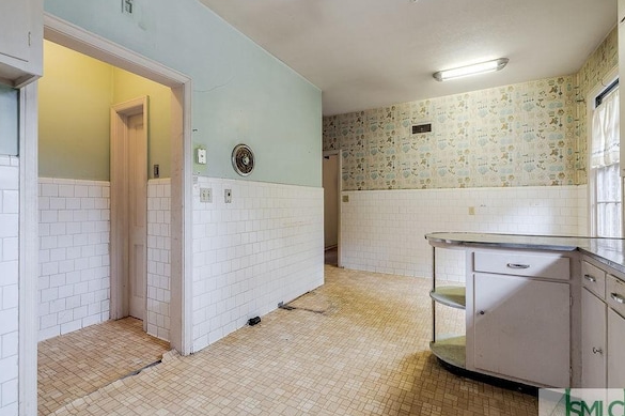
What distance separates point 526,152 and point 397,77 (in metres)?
2.03

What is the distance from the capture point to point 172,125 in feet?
7.60

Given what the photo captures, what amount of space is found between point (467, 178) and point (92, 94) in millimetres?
4674

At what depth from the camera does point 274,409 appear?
169 centimetres

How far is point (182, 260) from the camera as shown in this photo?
2.26 metres

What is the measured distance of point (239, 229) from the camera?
9.19 ft

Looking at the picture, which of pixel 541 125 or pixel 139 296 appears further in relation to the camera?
pixel 541 125

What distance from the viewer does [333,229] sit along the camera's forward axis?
818 cm

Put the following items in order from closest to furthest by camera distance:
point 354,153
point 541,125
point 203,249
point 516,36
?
1. point 203,249
2. point 516,36
3. point 541,125
4. point 354,153

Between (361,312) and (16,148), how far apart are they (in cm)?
297

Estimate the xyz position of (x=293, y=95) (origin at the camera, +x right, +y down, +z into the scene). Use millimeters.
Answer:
(-236, -1371, 3643)

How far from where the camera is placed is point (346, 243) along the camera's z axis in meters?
5.31

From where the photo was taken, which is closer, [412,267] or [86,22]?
[86,22]

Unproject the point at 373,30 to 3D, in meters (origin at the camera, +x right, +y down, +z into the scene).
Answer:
(0.57, -1.65, 2.78)

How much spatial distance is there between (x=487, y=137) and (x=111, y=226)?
15.8 feet

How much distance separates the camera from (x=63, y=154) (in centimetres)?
265

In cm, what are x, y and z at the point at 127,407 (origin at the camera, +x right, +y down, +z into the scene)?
(-107, 115, 171)

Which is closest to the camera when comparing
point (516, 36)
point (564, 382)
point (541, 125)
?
point (564, 382)

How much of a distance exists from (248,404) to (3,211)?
1.59 metres

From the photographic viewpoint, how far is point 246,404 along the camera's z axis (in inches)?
68.0

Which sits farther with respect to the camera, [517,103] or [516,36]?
[517,103]

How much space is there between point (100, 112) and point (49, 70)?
47 centimetres

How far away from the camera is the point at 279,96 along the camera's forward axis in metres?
3.38
